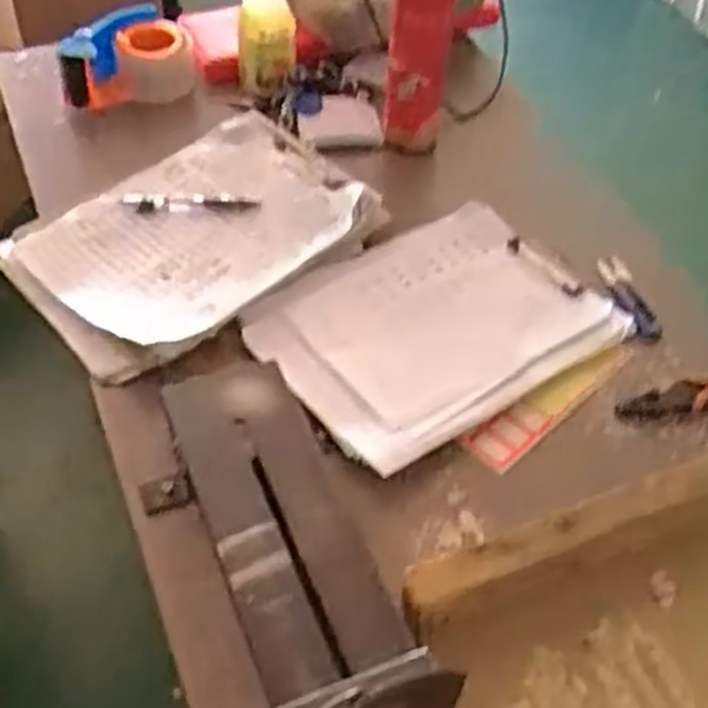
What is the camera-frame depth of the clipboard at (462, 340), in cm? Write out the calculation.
Edges: (242, 316), (633, 328)
Actual span parallel to the image plane ~ 36.0 cm
Apparent span = sqrt((633 - 242)**2 + (328 - 316)**2) = 391 px
Focal length ~ 890 px
Depth = focal length * actual span / apparent span = 890 * 36.0 / 391 = 81.9 cm
